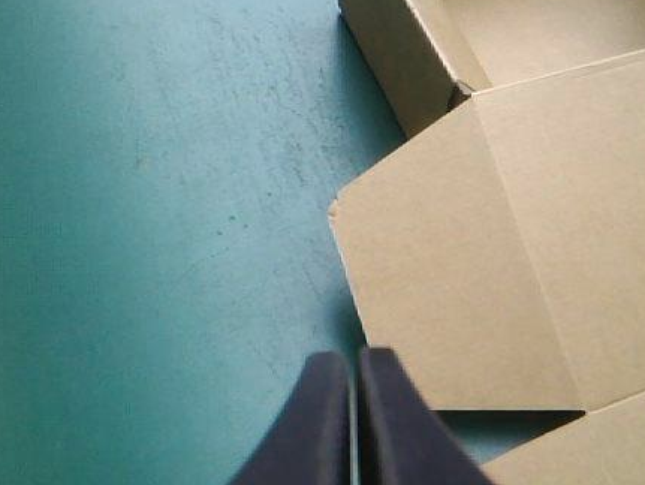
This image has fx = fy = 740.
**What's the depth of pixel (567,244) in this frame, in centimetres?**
38.0 cm.

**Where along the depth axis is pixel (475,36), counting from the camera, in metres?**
0.570 m.

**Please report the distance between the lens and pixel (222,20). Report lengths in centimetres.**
57.1 cm.

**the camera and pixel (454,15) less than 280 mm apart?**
No.

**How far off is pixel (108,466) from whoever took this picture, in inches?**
15.9 in.

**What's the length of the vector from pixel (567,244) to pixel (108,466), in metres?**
0.268 m.

